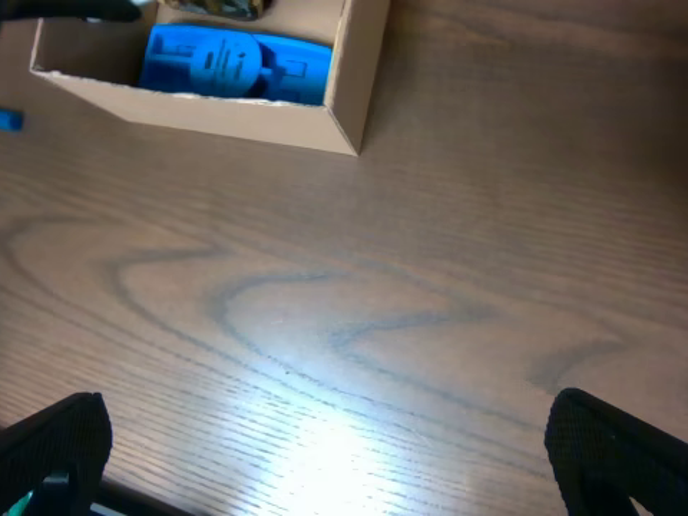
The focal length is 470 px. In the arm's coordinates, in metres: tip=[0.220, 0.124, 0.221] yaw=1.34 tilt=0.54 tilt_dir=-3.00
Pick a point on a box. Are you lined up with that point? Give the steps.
Box: at (88, 55)
Going straight down, the gripper lands at: (397, 329)
Error right in the picture ≈ -0.205 m
Error up in the picture ≈ 0.188 m
Picture right, in the arm's axes = (cos(yaw), sin(yaw)) = (cos(1.34), sin(1.34)) = (0.229, 0.973)
Picture up, in the arm's axes = (-sin(yaw), cos(yaw)) = (-0.973, 0.229)
Move = error right × picture right + error up × picture up = -0.205 × (0.229, 0.973) + 0.188 × (-0.973, 0.229) = (-0.230, -0.156) m
Goal = tip + move = (0.220, 0.124) + (-0.230, -0.156) = (-0.010, -0.032) m
Distance to move = √((-0.230)² + (-0.156)²) = 0.278 m
Lined up (within 0.02 m)? 0.278 ≥ 0.02, so no
